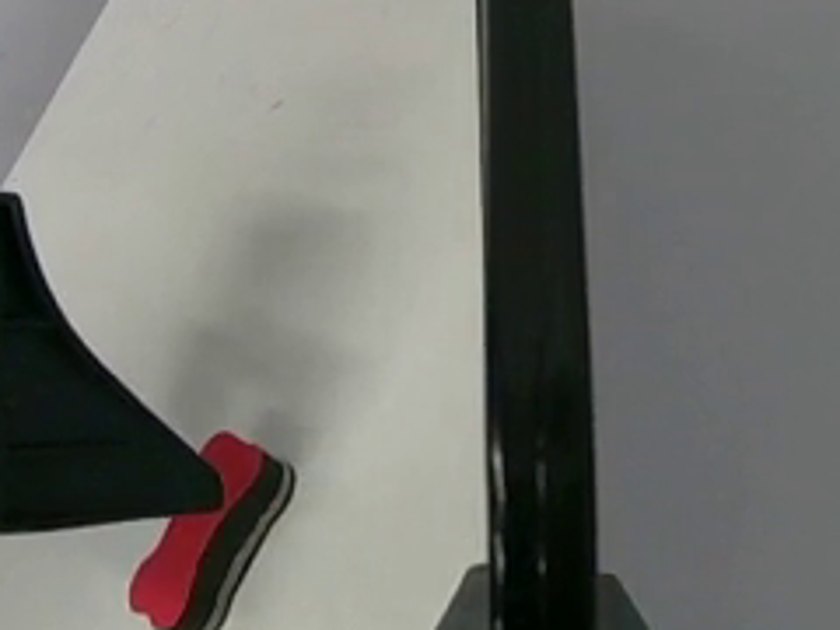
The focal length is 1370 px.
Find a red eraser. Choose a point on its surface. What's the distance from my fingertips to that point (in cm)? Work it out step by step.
Where the fingertips would meet: pixel (551, 610), depth ≈ 14.9 cm
Red eraser: pixel (183, 589), depth ≈ 47.1 cm
Forward = object depth - fingertip depth = 47.1 - 14.9 = 32.2 cm
Right of the fingertips ≈ -13.0 cm
Down from the fingertips ≈ 3.1 cm
Distance = √(forward² + right² + down²) = √(32.2² + (-13.0)² + 3.1²) = 34.9 cm
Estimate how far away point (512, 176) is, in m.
0.098
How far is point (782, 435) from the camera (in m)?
0.358
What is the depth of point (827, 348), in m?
0.359
